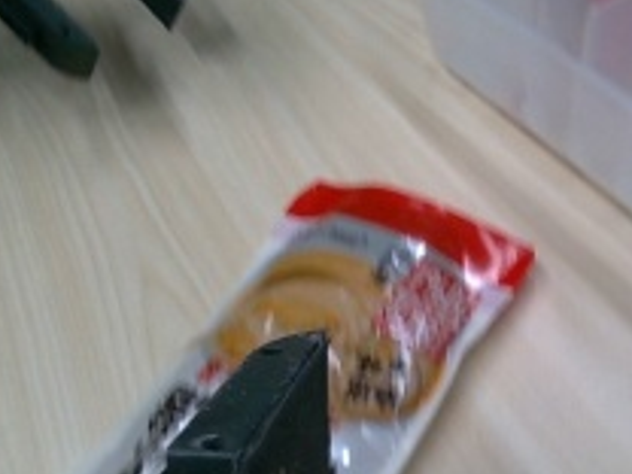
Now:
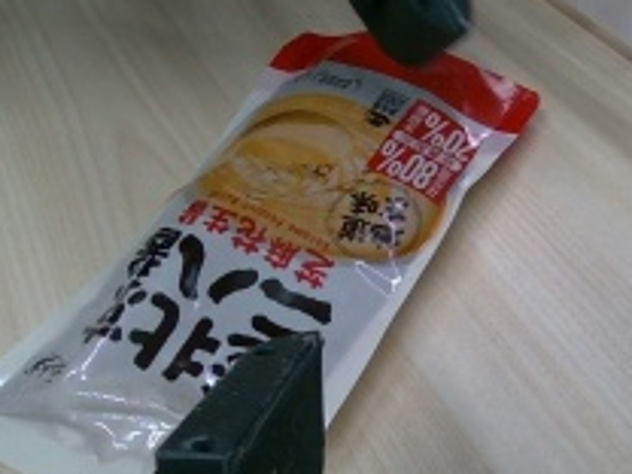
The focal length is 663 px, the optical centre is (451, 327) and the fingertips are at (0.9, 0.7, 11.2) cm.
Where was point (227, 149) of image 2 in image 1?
[242, 303]
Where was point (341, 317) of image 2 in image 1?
out of view
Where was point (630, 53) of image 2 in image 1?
[622, 204]
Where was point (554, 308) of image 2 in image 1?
[546, 463]
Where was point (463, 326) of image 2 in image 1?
out of view
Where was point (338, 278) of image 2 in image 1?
[344, 438]
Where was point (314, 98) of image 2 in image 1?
[324, 255]
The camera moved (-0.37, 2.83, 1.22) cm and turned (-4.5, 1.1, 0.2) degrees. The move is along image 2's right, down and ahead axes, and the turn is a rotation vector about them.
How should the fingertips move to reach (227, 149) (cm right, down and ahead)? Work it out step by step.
Same point in image 1: (242, 303)
Lens distortion: small
With the camera's turn undone = (242, 303) rotated by (4.5, -1.1, -0.2) degrees = (226, 251)
Parallax in y = 251 − 149 = 102 px
Pixels from centre = 251 − 327 = -76 px
Depth = (focal length × move down − pixels from centre × move ahead) / parallax = (663 × 2.83 − (-76) × 1.22) / 102 = (1876.29 − (-92.72)) / 102 = 1969.01 / 102 = 19.3 cm
Right of the camera = (x − centre x) × depth / focal length = (227 − 451) × 19.3 / 663 = -6.5 cm
Down from the camera = (y − centre y) × depth / focal length = (149 − 327) × 19.3 / 663 = -5.2 cm
Offset = (right, down, depth) − fingertips = (-6.5, -5.2, 19.3) − (0.9, 0.7, 11.2) = (-7.4, -5.9, 8.1) cm
Between the fingers? no
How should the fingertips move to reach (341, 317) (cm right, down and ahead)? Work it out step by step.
Same point in image 1: out of view, so can't triangulate
Depth by eye ≈ 16.5 cm
Right of the camera = (x − centre x) × depth / focal length = (341 − 451) × 16.5 / 663 = -2.7 cm
Down from the camera = (y − centre y) × depth / focal length = (317 − 327) × 16.5 / 663 = -0.2 cm
Offset = (right, down, depth) − fingertips = (-2.7, -0.2, 16.5) − (0.9, 0.7, 11.2) = (-3.6, -0.9, 5.3) cm
Between the fingers? no
